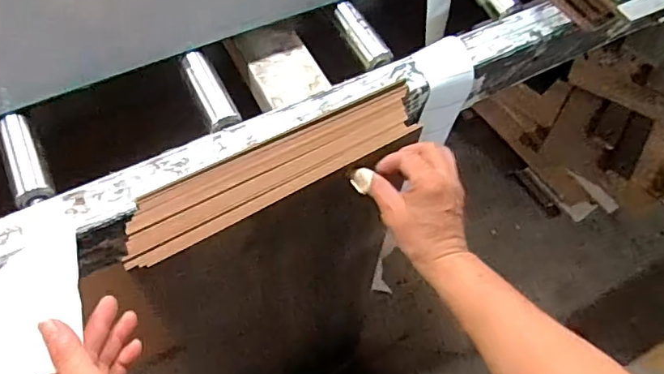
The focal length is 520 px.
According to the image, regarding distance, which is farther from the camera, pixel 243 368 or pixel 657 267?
pixel 657 267

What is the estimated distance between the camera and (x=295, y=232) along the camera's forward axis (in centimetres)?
130.9

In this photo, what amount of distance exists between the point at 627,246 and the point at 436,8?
1.087m

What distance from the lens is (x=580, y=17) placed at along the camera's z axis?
66.8 cm

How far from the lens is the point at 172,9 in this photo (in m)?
0.640

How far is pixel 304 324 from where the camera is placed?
1303mm

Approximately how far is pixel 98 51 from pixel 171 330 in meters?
0.815

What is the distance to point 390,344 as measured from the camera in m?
1.274

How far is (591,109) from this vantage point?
138.0 centimetres

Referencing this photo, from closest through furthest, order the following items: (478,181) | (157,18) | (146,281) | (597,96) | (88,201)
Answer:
(88,201) < (157,18) < (146,281) < (597,96) < (478,181)

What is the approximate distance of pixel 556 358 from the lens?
1.230 feet

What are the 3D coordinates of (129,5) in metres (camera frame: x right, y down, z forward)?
(-0.261, -0.232, 0.621)

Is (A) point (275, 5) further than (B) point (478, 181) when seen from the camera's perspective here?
No

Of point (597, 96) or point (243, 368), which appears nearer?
point (243, 368)

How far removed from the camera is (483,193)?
1.574m

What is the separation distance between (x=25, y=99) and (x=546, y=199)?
1249 mm

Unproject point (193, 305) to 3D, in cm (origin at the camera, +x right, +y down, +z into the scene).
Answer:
(-33.6, 27.9, 124.2)

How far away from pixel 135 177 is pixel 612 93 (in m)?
1.325

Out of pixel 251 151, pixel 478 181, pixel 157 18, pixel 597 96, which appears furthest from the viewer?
pixel 478 181

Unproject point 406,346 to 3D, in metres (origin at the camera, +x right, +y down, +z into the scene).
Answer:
(0.164, 0.361, 1.265)

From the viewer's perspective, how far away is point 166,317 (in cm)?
121.3

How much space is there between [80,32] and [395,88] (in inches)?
14.72

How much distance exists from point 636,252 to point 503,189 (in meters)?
0.361
